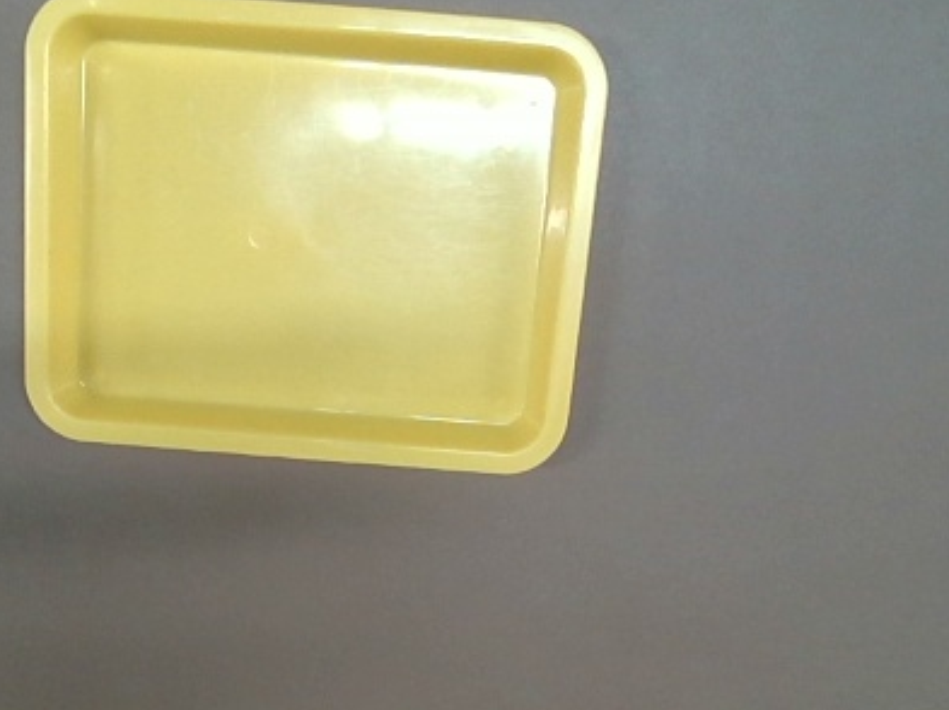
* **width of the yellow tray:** 32.9 centimetres
